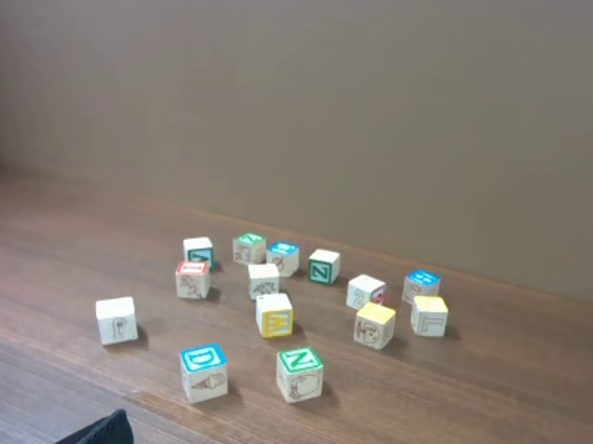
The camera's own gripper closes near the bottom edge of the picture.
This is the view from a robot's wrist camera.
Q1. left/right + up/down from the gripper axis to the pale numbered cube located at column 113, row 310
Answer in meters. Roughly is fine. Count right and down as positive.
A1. [-0.23, 0.14]

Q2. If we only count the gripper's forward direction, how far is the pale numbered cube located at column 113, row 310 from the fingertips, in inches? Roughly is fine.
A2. 12

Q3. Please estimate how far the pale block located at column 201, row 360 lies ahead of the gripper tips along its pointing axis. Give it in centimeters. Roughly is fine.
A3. 23

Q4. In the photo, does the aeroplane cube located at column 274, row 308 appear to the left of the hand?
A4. yes

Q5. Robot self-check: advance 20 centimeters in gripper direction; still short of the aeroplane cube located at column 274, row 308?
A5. yes

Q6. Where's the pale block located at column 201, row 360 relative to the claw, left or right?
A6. left

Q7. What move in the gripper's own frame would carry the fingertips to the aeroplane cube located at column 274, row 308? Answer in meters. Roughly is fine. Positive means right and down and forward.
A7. [-0.09, 0.15, 0.32]

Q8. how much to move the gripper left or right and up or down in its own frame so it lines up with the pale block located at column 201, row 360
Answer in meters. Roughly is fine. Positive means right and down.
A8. [-0.13, 0.15]

